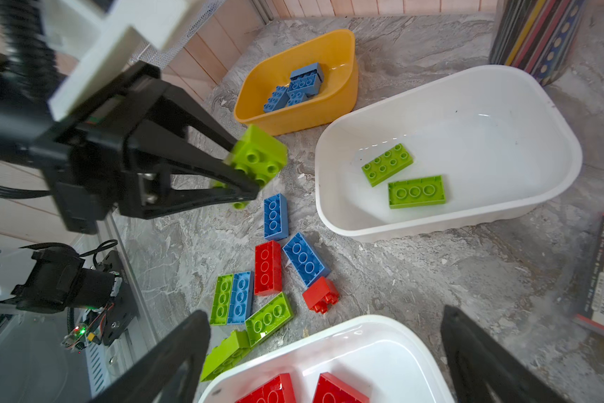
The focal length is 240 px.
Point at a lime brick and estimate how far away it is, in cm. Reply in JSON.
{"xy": [395, 160], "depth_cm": 31.9}
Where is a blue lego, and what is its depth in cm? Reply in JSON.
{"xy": [275, 221], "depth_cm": 35.2}
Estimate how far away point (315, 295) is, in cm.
26.9
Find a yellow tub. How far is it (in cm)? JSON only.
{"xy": [329, 49], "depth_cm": 46.0}
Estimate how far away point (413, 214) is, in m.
0.291
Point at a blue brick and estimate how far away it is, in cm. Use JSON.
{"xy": [306, 261], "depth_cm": 30.3}
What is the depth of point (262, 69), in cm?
50.9
